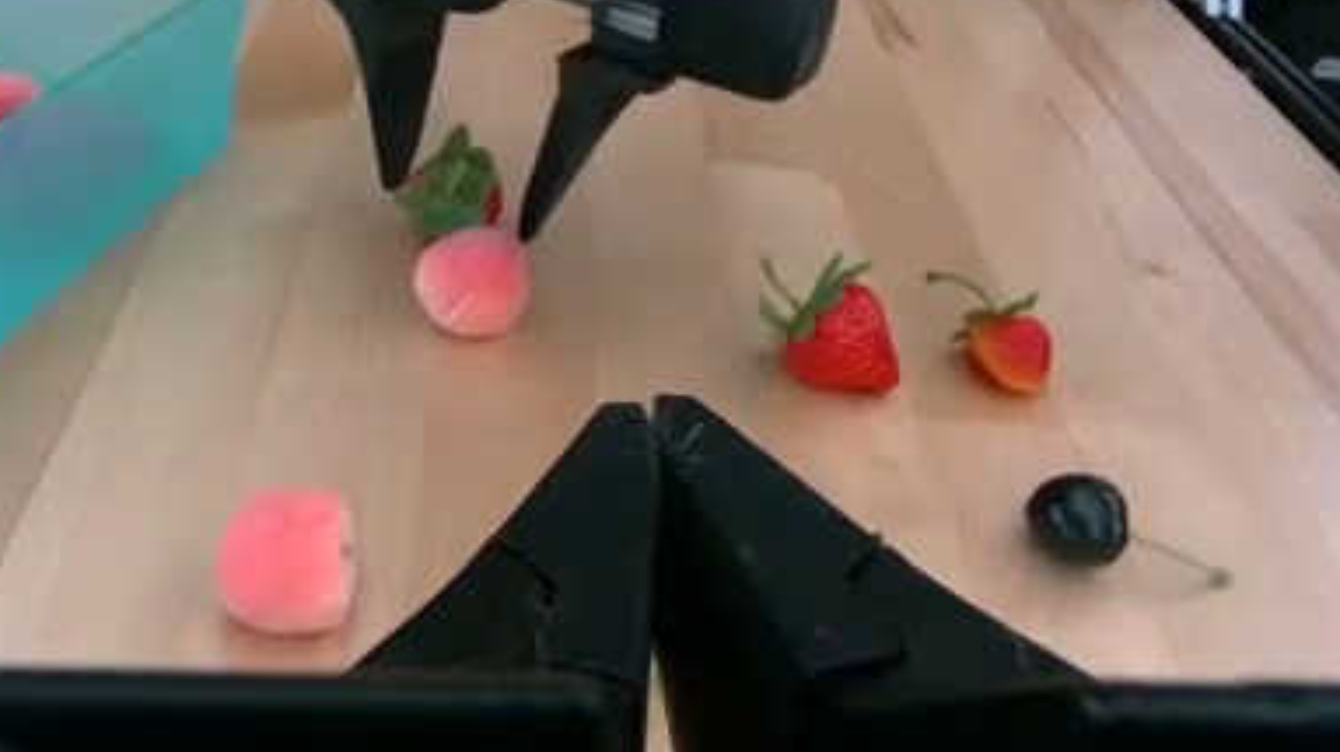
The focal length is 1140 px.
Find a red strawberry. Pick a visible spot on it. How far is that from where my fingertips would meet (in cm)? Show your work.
Where the fingertips would meet: at (650, 454), depth ≈ 11.0 cm
Red strawberry: at (841, 362), depth ≈ 32.8 cm
Forward = object depth - fingertip depth = 32.8 - 11.0 = 21.8 cm
Right of the fingertips ≈ 7.6 cm
Down from the fingertips ≈ 1.2 cm
Total distance = √(forward² + right² + down²) = √(21.8² + 7.6² + 1.2²) = 23.1 cm
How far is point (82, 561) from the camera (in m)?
0.266
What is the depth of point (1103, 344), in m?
0.376
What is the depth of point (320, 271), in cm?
36.3
